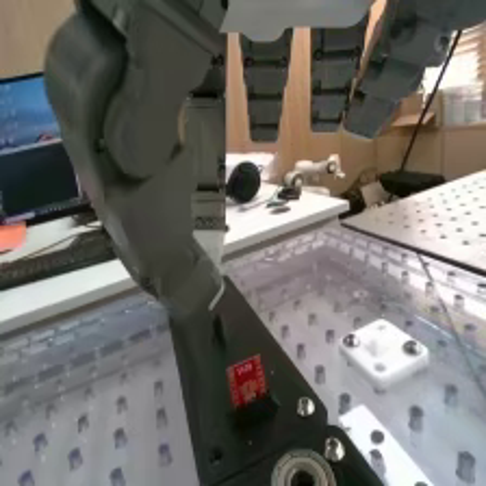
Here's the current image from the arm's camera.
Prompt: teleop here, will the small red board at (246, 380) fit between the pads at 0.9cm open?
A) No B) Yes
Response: A

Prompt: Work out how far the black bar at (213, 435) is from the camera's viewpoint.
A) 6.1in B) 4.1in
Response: A

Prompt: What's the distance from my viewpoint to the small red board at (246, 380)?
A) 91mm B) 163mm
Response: B

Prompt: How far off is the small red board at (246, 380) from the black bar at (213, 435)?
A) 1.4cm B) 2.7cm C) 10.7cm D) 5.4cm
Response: B

